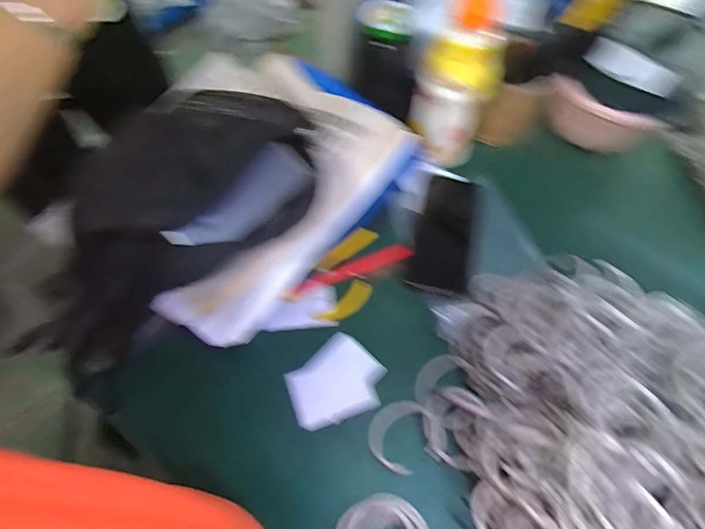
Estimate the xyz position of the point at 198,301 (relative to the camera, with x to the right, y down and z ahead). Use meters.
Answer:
(-0.135, 0.033, 0.367)

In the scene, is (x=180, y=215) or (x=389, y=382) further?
(x=389, y=382)

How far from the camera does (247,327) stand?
361mm

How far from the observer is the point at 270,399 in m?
0.419

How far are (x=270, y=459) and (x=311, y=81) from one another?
41.6 centimetres

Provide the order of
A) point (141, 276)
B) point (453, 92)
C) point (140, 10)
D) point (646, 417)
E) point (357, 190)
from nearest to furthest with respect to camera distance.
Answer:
point (646, 417) < point (141, 276) < point (357, 190) < point (453, 92) < point (140, 10)

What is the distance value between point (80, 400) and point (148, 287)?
135 millimetres

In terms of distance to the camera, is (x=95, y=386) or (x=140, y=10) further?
(x=140, y=10)

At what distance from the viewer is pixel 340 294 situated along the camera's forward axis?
470mm

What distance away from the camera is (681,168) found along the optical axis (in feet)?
1.860

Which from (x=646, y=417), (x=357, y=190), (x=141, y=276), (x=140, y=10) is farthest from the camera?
(x=140, y=10)

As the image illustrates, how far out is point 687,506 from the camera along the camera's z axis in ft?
0.997

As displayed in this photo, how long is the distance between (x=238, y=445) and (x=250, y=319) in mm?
140

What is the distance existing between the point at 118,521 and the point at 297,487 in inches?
8.44

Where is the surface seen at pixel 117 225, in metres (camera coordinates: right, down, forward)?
(-0.188, -0.031, 0.336)

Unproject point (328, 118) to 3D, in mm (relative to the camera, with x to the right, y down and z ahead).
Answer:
(-26, -156, 451)

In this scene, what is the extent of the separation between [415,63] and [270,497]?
468mm

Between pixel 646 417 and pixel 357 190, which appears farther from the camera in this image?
pixel 357 190

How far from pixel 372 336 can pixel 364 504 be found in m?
0.157

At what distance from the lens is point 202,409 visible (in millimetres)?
415

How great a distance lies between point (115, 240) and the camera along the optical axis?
1.128ft

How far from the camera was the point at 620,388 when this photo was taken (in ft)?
1.091

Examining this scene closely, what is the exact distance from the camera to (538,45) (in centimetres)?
49.6
